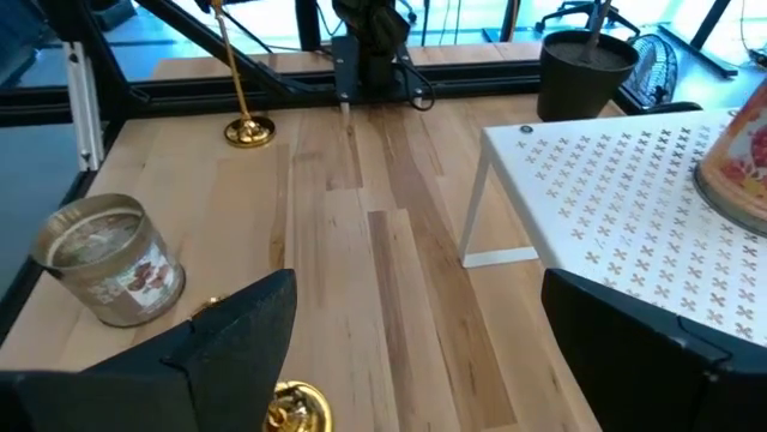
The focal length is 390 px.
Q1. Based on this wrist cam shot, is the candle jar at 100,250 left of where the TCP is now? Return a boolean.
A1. True

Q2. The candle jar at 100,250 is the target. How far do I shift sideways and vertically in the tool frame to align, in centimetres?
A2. It's 23.7cm to the left and 7.3cm down.

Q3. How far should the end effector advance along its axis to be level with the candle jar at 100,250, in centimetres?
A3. Roughly 17.3cm ahead of the tips.

